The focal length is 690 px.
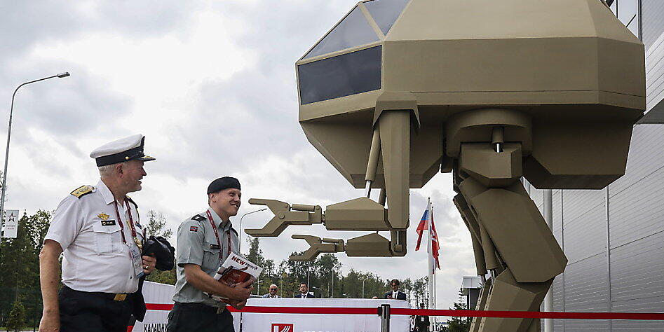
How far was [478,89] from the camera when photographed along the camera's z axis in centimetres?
594

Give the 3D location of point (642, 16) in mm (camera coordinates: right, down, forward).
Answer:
(4804, -2315, 10577)

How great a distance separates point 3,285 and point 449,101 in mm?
41836

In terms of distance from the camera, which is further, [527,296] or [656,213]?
[656,213]

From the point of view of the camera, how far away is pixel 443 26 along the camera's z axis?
616 cm

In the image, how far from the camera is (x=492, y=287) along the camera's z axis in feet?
20.2

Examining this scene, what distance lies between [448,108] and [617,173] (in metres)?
1.72

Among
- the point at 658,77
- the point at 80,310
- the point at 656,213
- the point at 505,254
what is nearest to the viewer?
the point at 80,310

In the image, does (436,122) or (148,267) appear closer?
(148,267)

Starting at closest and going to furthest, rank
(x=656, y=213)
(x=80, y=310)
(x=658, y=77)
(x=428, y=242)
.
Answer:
(x=80, y=310), (x=658, y=77), (x=656, y=213), (x=428, y=242)

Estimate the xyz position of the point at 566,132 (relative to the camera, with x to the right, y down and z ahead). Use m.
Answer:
(2.17, -0.31, 6.32)

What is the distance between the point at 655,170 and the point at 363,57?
631 centimetres

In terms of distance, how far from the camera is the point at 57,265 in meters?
3.50

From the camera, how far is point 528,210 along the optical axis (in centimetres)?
604

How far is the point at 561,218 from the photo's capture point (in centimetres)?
1699

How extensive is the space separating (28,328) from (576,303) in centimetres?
2888

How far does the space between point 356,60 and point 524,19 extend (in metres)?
1.54

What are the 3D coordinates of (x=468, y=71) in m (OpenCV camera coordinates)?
(1.19, -0.83, 5.97)

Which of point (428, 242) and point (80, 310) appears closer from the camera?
point (80, 310)

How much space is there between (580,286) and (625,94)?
32.8 feet

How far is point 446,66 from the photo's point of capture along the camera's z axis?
5988mm

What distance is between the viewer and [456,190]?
6.87 m

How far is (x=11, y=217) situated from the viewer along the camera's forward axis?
22.4 m
